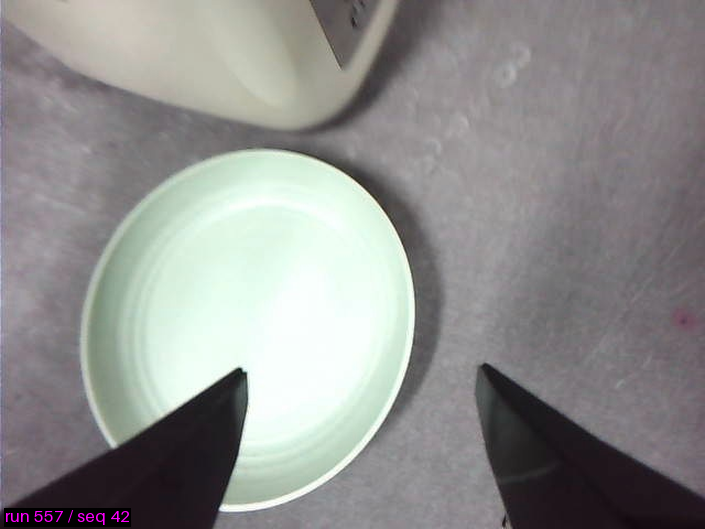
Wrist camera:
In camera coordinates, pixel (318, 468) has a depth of twenty-five centimetres.
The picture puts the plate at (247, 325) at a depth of thirty centimetres.
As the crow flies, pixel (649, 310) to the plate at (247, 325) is twenty-two centimetres.
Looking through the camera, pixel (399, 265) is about twenty-six centimetres away.
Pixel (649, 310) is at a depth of twenty-five centimetres.
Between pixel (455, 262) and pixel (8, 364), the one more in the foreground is pixel (455, 262).
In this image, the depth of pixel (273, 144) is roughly thirty-three centimetres.
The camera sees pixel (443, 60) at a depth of thirty-one centimetres.
